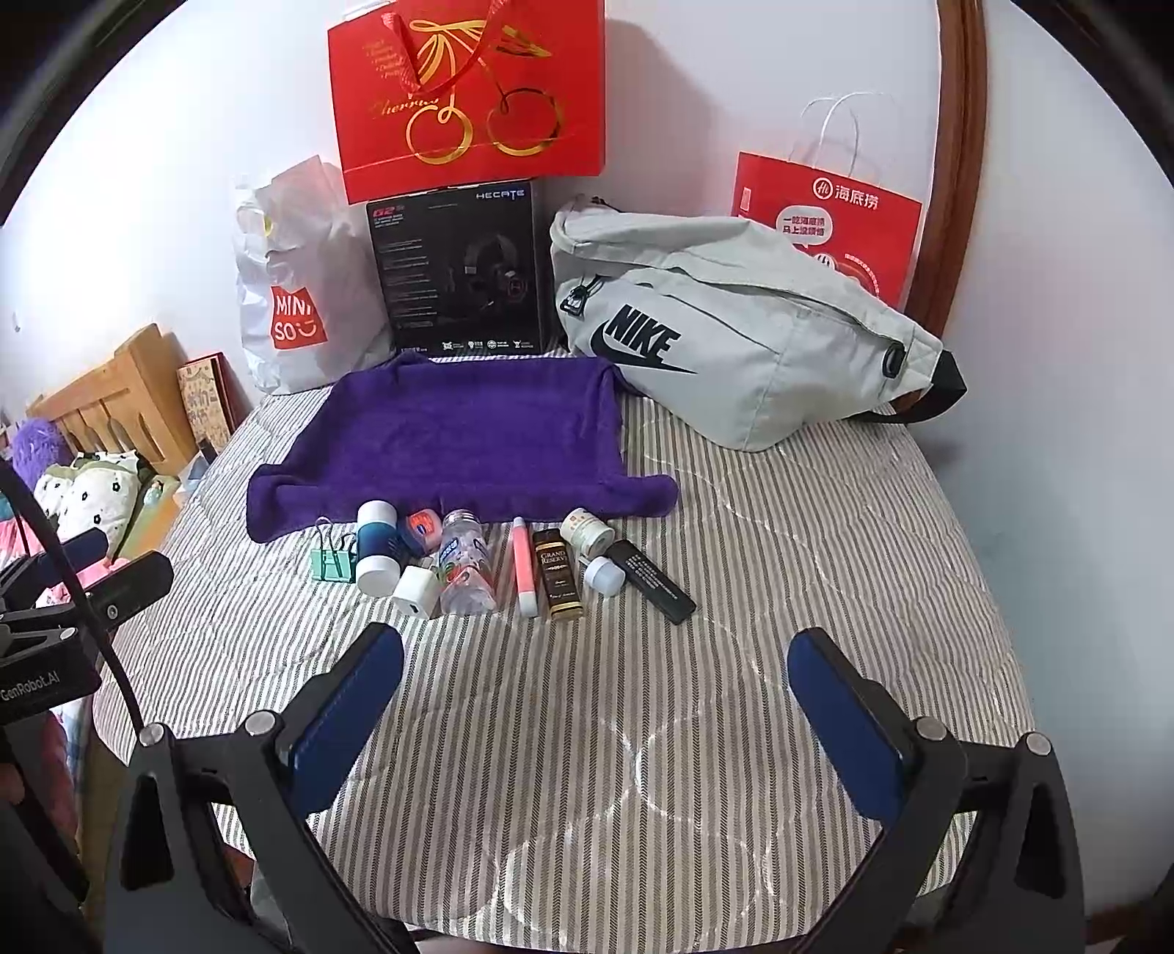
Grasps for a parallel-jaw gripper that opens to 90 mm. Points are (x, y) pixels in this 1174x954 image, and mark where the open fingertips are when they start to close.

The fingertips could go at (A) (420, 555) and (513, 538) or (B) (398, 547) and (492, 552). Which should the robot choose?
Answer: A

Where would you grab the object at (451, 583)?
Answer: [[435, 564], [497, 555]]

